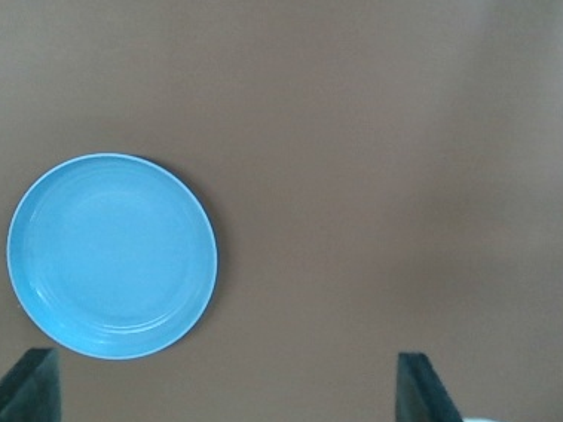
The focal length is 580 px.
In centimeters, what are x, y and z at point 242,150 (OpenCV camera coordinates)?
(-3.7, -5.7, 54.3)

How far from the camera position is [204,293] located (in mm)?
552

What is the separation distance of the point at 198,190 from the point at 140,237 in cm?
7.2

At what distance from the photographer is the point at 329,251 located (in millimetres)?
562

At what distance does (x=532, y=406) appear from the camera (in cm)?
59.5

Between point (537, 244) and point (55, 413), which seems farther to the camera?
point (537, 244)

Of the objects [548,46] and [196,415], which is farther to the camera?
[196,415]

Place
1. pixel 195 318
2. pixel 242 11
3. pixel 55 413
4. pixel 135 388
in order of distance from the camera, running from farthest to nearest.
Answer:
pixel 135 388
pixel 195 318
pixel 242 11
pixel 55 413

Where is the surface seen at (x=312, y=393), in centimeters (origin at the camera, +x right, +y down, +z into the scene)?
(3.1, 18.1, 59.3)

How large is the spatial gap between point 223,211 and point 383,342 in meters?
0.20

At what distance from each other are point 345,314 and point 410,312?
64mm

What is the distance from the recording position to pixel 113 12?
1.693ft

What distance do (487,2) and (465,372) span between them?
0.36 meters

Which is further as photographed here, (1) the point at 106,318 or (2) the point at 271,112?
(1) the point at 106,318

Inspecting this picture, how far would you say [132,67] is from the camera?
20.74 inches

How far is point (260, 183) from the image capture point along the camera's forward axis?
21.62 inches

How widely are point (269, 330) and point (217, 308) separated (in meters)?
0.06

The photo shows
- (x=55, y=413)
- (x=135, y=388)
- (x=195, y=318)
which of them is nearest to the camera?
(x=55, y=413)

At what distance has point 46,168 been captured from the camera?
547 millimetres

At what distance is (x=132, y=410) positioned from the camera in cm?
59.9

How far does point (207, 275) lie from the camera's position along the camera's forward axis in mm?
552

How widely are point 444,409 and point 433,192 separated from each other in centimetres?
44.4

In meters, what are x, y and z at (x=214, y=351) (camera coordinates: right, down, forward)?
(-0.067, 0.138, 0.585)
